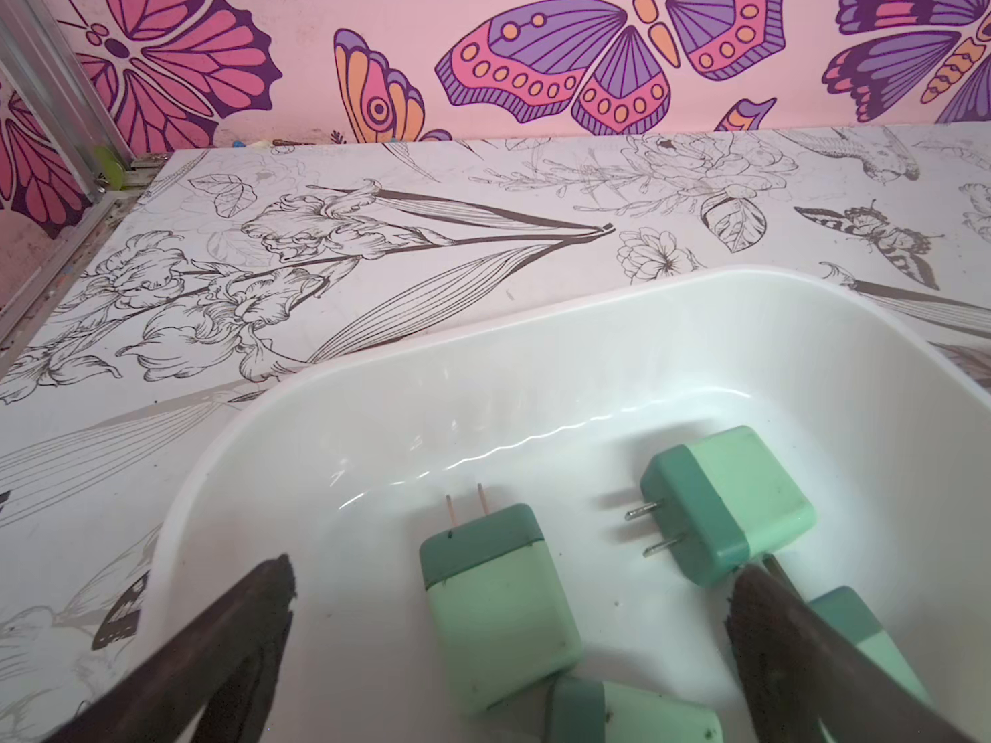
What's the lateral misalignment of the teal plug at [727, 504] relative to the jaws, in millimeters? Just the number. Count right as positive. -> 76
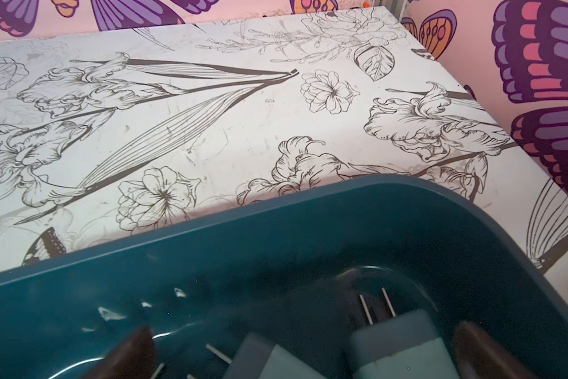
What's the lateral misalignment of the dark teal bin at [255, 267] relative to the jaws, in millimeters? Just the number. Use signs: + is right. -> -27
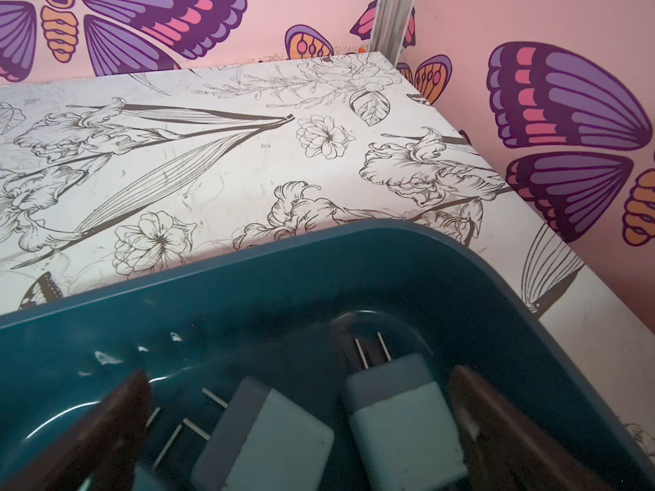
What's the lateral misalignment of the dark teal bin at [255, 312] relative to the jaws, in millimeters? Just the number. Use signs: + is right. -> -26
